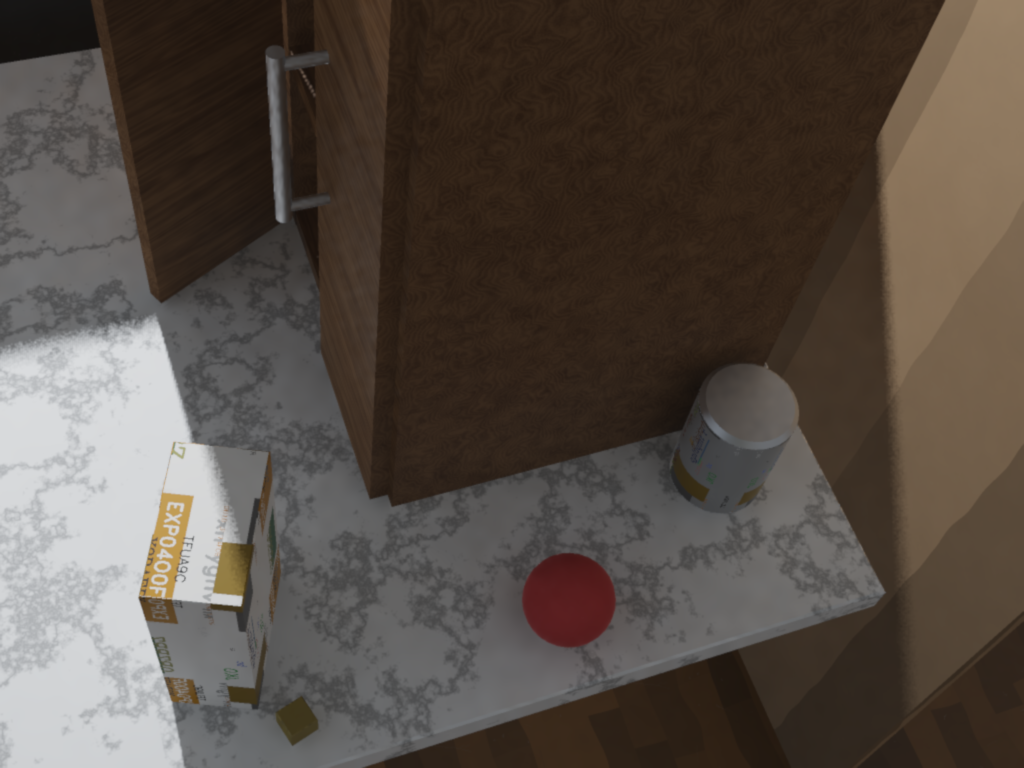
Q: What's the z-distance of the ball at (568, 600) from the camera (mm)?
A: 921
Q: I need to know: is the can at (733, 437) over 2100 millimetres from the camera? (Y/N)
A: N.
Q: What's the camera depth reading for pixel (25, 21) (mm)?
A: 1231
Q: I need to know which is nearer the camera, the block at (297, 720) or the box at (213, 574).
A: box
